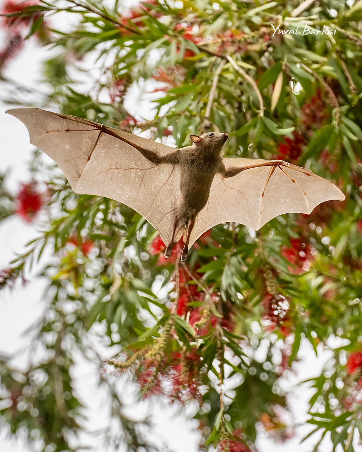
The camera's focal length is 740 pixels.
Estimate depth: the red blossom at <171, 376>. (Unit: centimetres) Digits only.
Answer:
104.7
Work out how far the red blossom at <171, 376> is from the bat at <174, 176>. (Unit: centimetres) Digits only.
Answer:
29.4
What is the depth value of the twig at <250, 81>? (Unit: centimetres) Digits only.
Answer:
116.2
